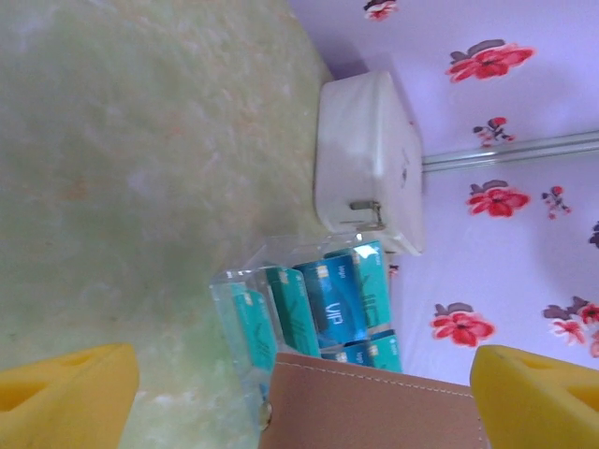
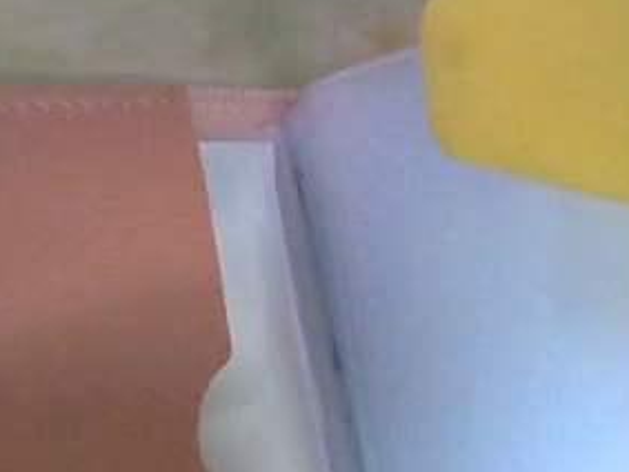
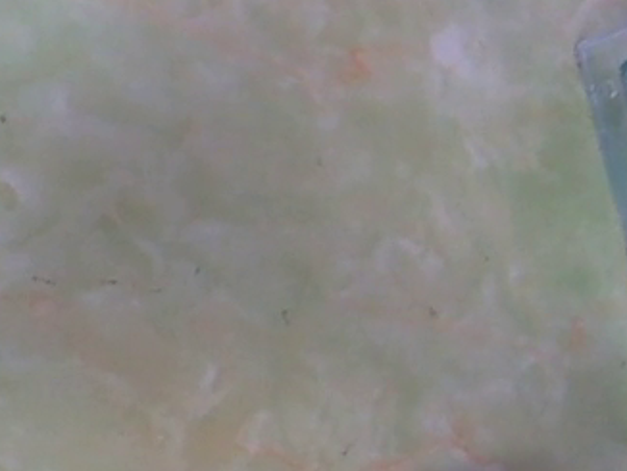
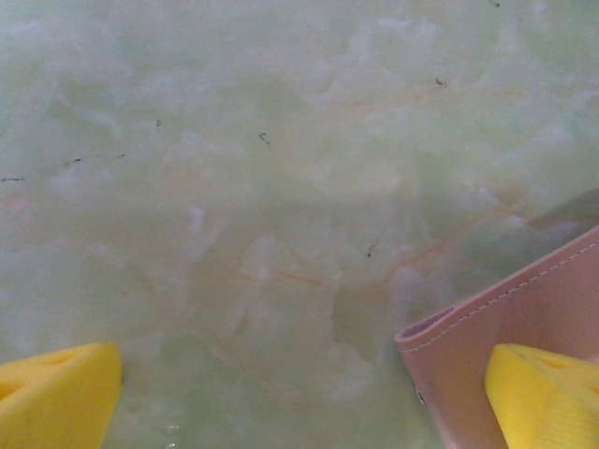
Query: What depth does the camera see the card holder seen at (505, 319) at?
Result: 9.2 cm
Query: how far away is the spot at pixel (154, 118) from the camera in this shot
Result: 10.0 cm
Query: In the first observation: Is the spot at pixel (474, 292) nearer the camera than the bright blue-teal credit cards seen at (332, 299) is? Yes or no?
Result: no
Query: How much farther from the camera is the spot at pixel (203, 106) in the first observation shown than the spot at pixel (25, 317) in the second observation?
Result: 18.7 cm
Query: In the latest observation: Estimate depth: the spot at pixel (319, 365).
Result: 9.9 cm
